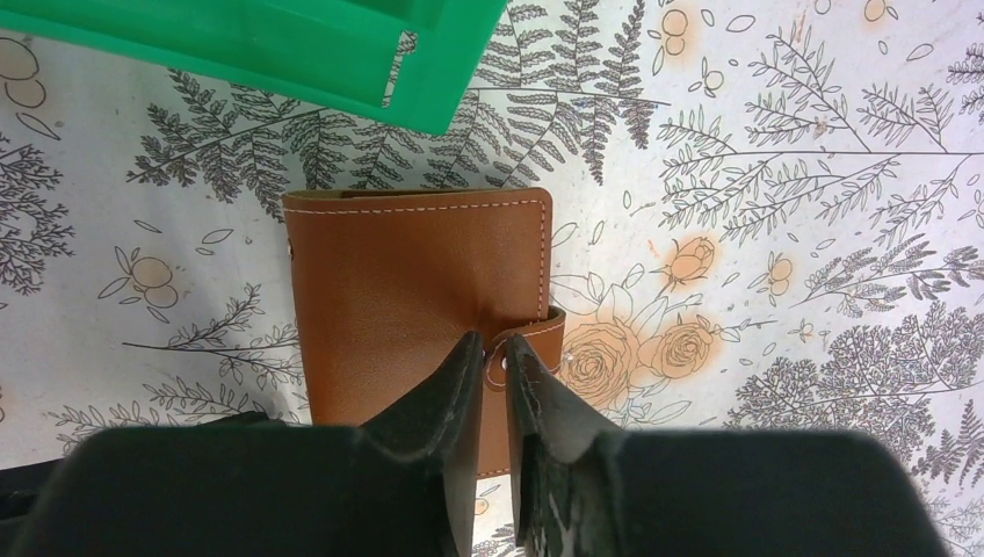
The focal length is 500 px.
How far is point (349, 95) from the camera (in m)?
0.11
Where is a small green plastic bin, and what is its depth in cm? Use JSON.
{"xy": [305, 49], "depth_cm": 10.2}
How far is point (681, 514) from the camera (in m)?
0.03
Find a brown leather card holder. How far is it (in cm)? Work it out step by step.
Location: (421, 263)
Opposite edges: (300, 334), (562, 331)
Apparent span = sqrt((562 - 300)^2 + (334 - 331)^2) = 262 px
True span: about 8.2 cm
Depth = focal length * true span / apparent span = 500 * 8.2 / 262 = 15.6 cm
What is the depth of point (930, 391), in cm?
26.2
